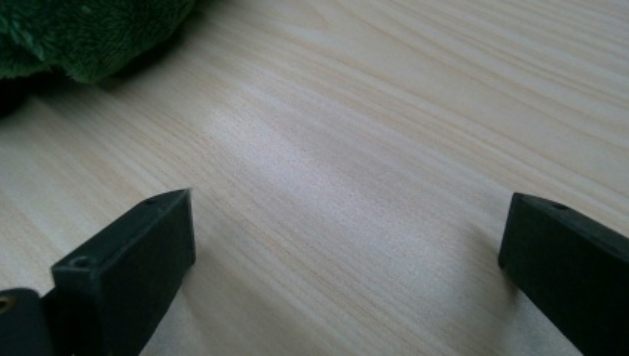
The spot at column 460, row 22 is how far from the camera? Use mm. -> About 147 mm.
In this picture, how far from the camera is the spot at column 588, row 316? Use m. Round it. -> About 0.06 m.
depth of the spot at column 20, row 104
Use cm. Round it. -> About 13 cm.
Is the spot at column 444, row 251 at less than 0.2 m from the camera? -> Yes.
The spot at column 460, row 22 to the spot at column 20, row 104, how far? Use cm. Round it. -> About 19 cm.
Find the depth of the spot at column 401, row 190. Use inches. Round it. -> About 4 in.
